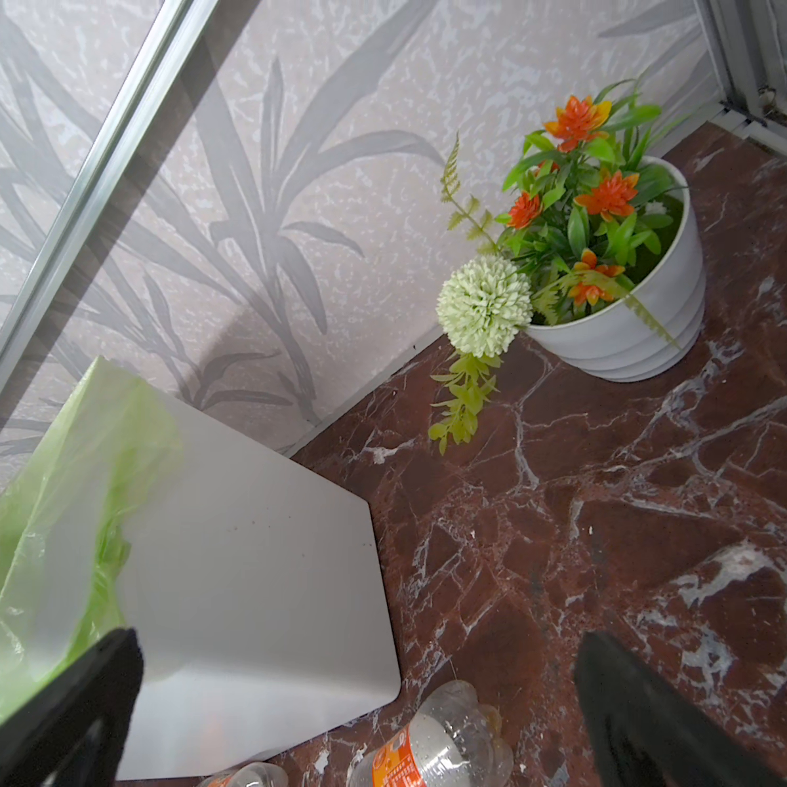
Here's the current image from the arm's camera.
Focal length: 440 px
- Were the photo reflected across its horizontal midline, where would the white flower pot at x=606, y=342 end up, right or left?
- Right.
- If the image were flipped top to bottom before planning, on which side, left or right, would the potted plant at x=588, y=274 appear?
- Right.
